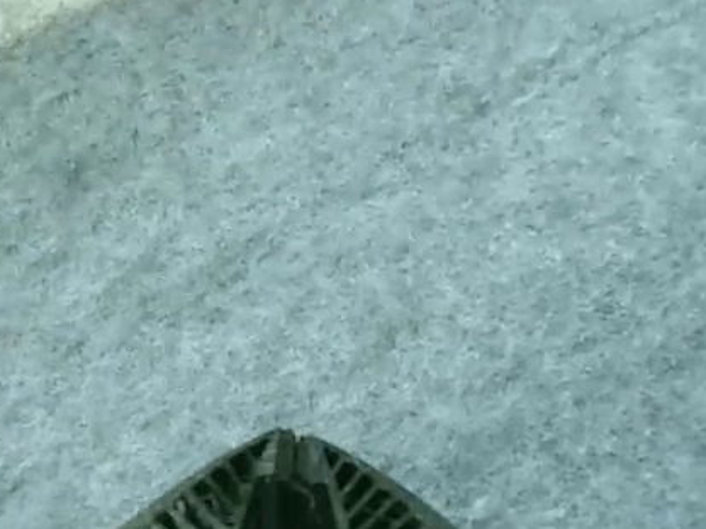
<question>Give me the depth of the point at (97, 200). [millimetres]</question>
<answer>216 millimetres or so.</answer>
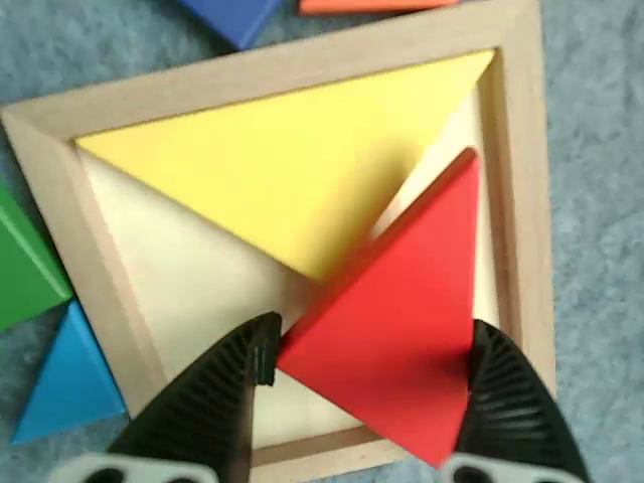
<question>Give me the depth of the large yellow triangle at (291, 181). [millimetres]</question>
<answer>113 millimetres or so.</answer>
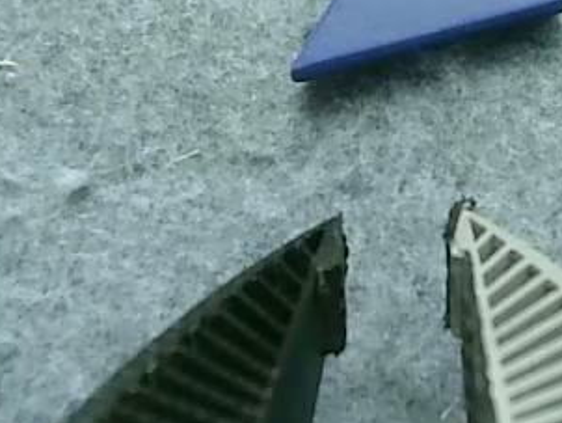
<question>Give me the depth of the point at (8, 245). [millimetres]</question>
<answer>150 millimetres or so.</answer>
